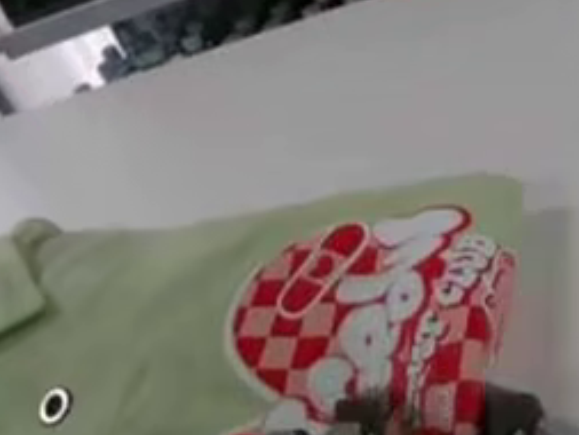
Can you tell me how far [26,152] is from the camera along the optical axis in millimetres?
549

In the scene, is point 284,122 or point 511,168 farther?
point 284,122

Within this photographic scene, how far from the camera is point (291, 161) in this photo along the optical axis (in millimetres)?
374

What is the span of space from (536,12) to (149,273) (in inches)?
9.22

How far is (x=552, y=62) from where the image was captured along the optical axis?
0.34 meters

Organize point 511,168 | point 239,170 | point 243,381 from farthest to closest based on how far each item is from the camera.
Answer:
point 239,170 > point 511,168 > point 243,381

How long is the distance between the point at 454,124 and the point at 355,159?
0.05m

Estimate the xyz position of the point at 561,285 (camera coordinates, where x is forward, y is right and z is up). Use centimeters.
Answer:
(23.6, 9.0, -2.2)

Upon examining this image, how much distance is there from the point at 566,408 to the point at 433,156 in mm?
145

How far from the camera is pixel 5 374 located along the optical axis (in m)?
0.33

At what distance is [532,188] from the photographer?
0.914ft

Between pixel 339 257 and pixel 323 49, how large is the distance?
0.23 meters

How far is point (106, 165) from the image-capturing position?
47.1cm

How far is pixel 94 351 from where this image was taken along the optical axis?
0.32 meters

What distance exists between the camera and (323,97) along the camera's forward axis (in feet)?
1.37

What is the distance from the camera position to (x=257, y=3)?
1.32 metres

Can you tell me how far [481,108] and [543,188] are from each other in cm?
7.3

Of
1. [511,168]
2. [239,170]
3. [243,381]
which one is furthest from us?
[239,170]

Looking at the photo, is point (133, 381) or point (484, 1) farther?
point (484, 1)

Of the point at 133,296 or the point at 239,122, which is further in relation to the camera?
the point at 239,122

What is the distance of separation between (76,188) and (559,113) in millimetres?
284

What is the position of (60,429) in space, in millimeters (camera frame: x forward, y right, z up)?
(289, -82, -78)

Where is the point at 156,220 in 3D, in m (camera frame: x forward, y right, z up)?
(0.387, -0.063, -0.002)
